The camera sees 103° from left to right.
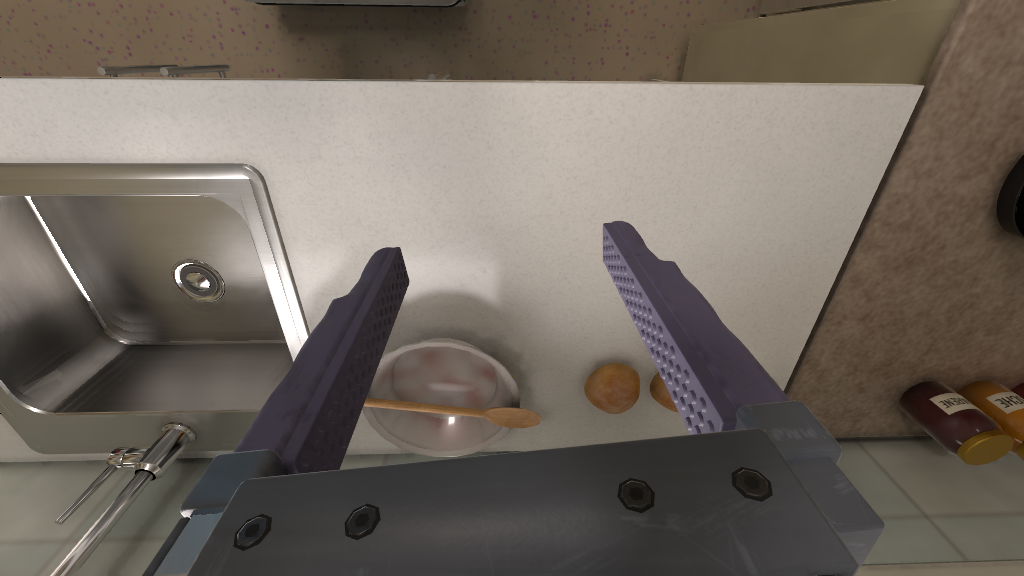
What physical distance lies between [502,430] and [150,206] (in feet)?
2.27

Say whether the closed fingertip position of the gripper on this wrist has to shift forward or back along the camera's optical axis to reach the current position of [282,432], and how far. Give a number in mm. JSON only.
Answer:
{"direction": "back", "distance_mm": 84}

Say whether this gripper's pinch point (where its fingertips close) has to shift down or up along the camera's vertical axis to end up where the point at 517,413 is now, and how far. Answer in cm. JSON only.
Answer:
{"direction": "down", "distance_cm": 20.1}

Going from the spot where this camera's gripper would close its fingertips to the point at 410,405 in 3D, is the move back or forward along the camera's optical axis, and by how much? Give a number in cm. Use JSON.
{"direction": "forward", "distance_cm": 41.9}

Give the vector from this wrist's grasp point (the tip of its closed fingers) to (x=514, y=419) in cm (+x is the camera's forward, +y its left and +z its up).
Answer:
(44.8, -0.7, -21.2)

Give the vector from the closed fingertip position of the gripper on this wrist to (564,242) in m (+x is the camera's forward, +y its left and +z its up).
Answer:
(0.389, -0.075, 0.048)

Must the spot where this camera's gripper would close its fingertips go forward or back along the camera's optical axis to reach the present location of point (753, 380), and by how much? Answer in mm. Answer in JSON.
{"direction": "back", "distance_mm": 85}

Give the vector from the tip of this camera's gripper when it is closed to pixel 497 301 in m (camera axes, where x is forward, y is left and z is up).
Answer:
(0.433, 0.018, -0.034)

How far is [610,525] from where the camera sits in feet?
0.17

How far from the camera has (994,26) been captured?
1.491 ft

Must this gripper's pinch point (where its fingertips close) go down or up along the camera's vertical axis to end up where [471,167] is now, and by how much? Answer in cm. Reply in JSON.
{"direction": "up", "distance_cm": 13.4}

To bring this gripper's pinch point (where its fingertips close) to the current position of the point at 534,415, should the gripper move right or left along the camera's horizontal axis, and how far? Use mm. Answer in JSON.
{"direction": "right", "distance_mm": 37}

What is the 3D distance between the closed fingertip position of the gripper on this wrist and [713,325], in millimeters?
89

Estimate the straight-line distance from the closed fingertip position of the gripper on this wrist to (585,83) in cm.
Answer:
37.4

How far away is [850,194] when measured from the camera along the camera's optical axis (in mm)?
536

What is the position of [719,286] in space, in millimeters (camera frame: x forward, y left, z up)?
(601, -305, 2)

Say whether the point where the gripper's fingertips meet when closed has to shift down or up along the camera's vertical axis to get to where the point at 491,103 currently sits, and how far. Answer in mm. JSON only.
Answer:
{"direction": "up", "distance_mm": 197}

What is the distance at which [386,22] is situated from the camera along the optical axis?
1183 millimetres

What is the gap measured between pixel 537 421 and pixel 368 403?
0.25m
